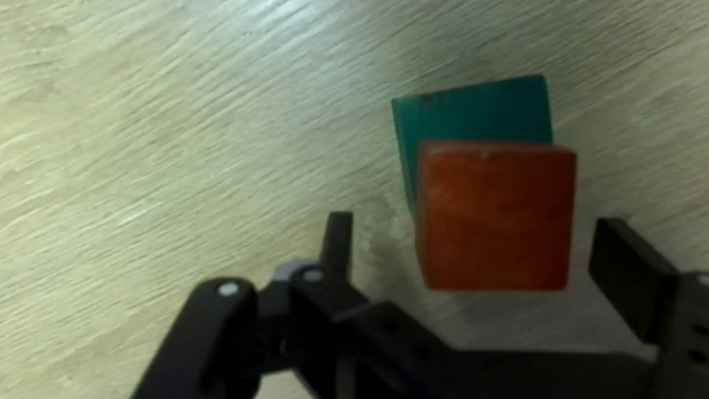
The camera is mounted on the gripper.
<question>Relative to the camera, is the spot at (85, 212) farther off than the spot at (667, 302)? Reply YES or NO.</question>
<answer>YES</answer>
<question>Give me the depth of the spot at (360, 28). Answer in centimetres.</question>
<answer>20.8 centimeters</answer>
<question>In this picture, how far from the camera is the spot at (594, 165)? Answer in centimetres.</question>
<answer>21.5 centimeters</answer>
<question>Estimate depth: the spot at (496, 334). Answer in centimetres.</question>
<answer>23.0 centimeters</answer>
